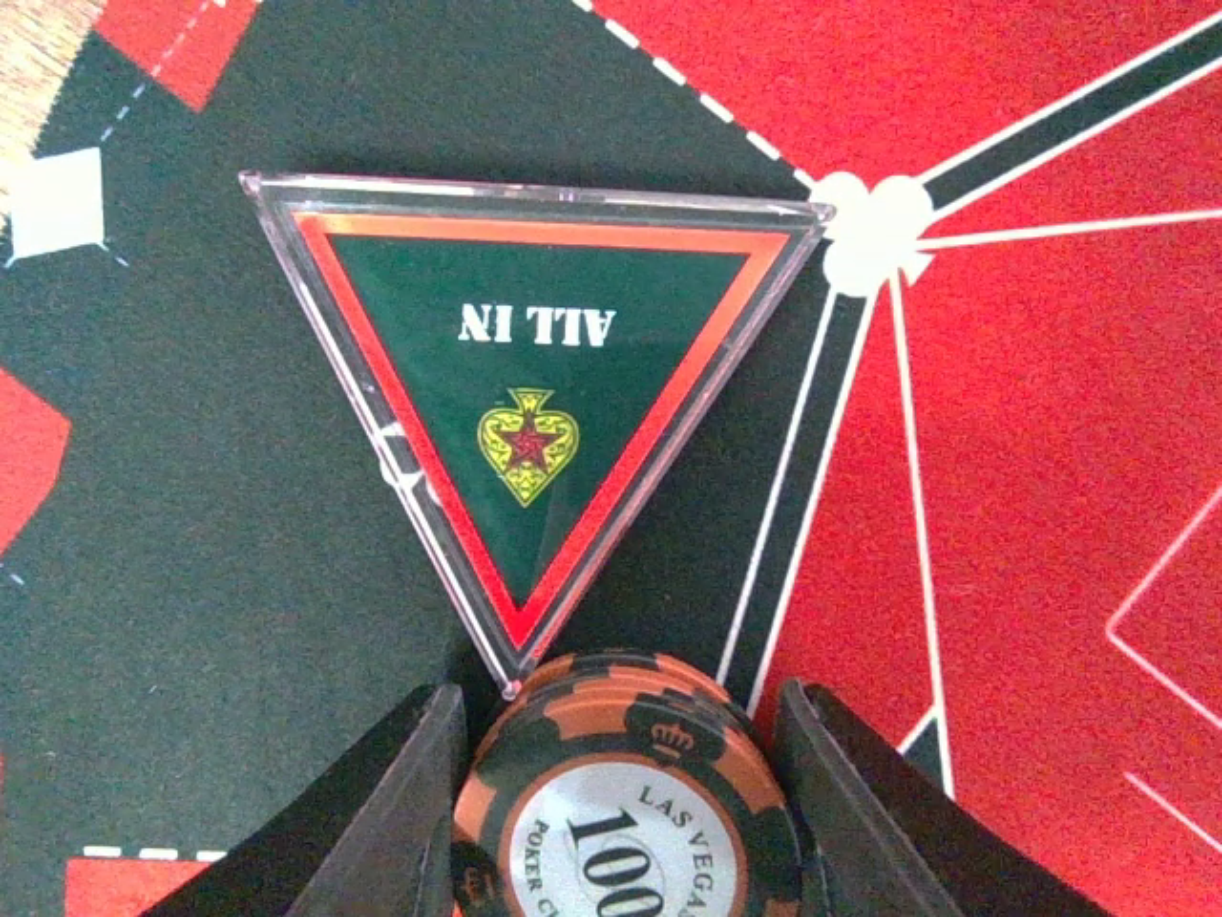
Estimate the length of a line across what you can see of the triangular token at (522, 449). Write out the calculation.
Real size ≈ 6.4 cm
Edges: (509, 692), (536, 189)
Apparent size = sqrt((536 - 509)^2 + (692 - 189)^2) = 504 px
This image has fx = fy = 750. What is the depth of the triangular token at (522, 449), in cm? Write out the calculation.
Depth = focal length * real size / apparent size = 750 * 6.4 / 504 = 9.5 cm
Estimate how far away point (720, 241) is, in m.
0.092
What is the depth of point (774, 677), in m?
0.097
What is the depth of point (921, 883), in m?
0.058
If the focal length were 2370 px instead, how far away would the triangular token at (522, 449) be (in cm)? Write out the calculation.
Depth = focal length * real size / apparent size = 2370 * 6.4 / 504 = 30.1 cm
